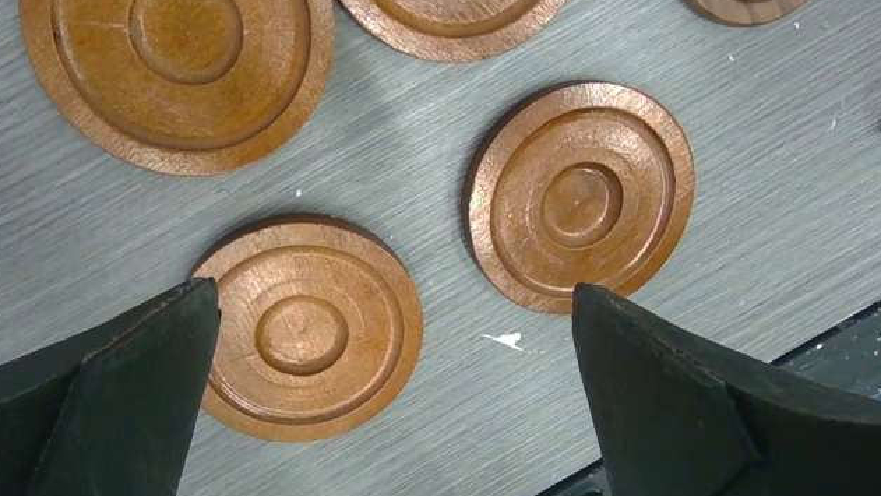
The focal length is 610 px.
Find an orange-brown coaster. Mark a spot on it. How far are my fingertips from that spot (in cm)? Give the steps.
Where the fingertips would meet: pixel (393, 291), depth ≈ 14.9 cm
Orange-brown coaster: pixel (179, 6), depth ≈ 21.8 cm
Forward = object depth − fingertip depth = 21.8 − 14.9 = 6.9 cm
Right of the fingertips ≈ -7.9 cm
Down from the fingertips ≈ -9.5 cm
Distance = √(forward² + right² + down²) = √(6.9² + (-7.9)² + (-9.5)²) = 14.2 cm
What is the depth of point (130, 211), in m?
0.246
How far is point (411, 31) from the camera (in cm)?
23.5
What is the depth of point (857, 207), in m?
0.314
